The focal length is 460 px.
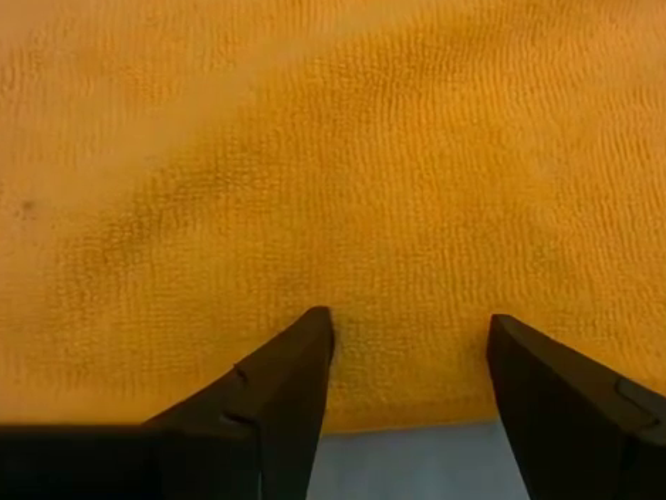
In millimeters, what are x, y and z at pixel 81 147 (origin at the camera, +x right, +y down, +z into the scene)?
(-67, -28, 129)

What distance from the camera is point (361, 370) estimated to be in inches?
4.32

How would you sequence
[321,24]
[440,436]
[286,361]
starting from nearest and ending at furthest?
[286,361] → [440,436] → [321,24]

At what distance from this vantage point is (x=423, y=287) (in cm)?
11.2

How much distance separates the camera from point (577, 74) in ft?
0.39

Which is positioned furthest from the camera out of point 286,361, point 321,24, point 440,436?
point 321,24

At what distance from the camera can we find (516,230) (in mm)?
112

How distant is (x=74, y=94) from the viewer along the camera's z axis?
0.13 m

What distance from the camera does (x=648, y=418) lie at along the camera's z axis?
0.190 ft

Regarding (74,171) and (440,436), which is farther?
(74,171)

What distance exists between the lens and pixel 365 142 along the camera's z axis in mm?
121

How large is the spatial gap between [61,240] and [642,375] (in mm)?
148

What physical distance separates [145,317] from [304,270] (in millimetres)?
41

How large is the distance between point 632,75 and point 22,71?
0.556 ft

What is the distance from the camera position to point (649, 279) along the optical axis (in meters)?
0.11

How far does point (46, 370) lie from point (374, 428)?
3.22 inches

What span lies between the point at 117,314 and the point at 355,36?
95 millimetres

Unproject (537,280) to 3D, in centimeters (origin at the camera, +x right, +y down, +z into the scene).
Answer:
(5.1, 0.8, 11.0)

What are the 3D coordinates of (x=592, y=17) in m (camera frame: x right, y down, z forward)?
(0.072, -0.064, 0.120)

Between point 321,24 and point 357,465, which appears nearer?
point 357,465

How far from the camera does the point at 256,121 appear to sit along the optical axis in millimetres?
123

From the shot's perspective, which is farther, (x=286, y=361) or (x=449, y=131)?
(x=449, y=131)

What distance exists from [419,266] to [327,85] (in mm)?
54
